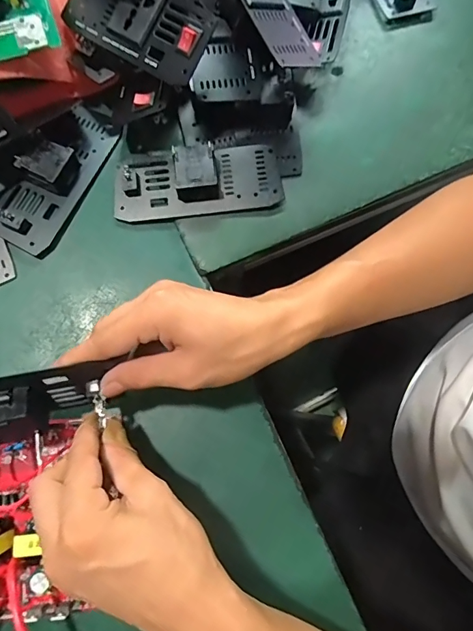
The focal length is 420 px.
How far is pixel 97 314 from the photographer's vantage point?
1.119 feet

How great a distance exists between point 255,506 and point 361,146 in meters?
0.317

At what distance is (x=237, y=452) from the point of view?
327mm

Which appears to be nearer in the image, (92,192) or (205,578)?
(205,578)

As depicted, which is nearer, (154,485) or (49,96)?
(154,485)

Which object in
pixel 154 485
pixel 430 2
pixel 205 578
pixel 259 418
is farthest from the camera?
pixel 430 2

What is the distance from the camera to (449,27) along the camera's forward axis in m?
0.408

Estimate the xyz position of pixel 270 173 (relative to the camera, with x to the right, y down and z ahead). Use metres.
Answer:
(0.029, -0.123, 0.362)

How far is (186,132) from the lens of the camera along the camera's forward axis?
14.85 inches

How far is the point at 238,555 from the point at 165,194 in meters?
0.288

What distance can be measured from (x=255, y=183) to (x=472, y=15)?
0.947 feet

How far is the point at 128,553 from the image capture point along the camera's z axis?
0.693 ft

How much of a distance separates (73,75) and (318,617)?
0.476 metres

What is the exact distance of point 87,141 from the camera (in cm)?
37.2

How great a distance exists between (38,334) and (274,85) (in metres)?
0.285

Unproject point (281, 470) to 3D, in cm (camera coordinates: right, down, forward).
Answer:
(3.5, 11.8, 32.2)

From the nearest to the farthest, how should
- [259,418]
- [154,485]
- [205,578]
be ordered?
[205,578]
[154,485]
[259,418]

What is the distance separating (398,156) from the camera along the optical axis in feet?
1.239

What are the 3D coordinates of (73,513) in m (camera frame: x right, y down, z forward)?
(-0.084, 0.103, 0.218)

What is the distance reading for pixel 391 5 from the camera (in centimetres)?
40.2

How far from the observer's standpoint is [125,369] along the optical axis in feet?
0.882

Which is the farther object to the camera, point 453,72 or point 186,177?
point 453,72

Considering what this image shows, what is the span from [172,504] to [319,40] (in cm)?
38.7
